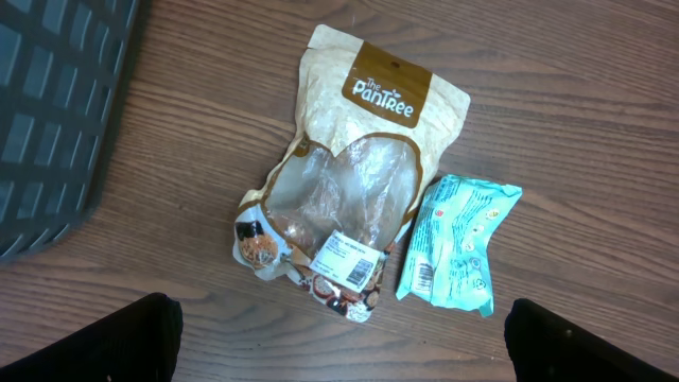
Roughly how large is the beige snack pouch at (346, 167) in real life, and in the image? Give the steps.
Actual span ≈ 21.1 cm
Edges: (293, 281), (397, 58)
Apparent span = √((397 - 293)² + (281 - 58)²) = 246 px
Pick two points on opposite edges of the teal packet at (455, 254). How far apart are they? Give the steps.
Actual span ≈ 11.0 cm
Edges: (443, 306), (474, 179)
Apparent span = √((474 - 443)² + (306 - 179)²) = 131 px
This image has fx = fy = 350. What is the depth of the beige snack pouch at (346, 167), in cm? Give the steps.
Depth = focal length · actual span / apparent span = 350 · 21.1 / 246 = 30.0 cm
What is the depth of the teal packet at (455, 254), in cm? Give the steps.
Depth = focal length · actual span / apparent span = 350 · 11.0 / 131 = 29.4 cm
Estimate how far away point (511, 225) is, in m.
0.324
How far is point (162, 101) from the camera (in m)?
0.299
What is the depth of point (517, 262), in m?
0.324
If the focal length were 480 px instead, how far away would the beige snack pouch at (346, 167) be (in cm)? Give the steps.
Depth = focal length · actual span / apparent span = 480 · 21.1 / 246 = 41.2 cm
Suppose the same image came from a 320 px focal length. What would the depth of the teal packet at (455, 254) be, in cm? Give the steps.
Depth = focal length · actual span / apparent span = 320 · 11.0 / 131 = 26.9 cm
